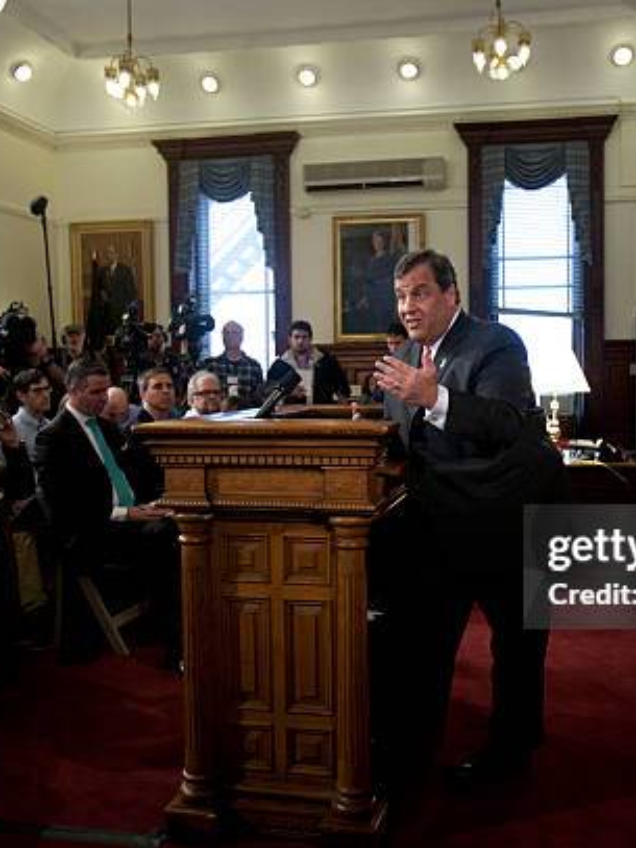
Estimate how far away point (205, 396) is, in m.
4.41
